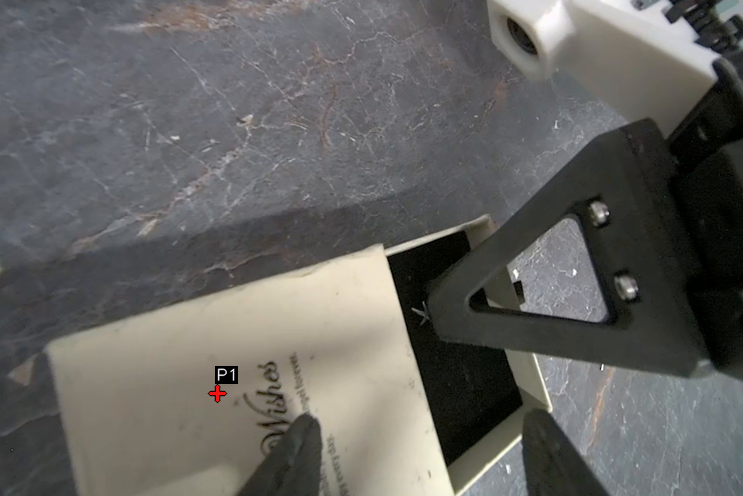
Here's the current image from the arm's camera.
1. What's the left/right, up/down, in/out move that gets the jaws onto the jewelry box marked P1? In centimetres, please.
Left by 4.6 cm, up by 1.4 cm, forward by 0.1 cm
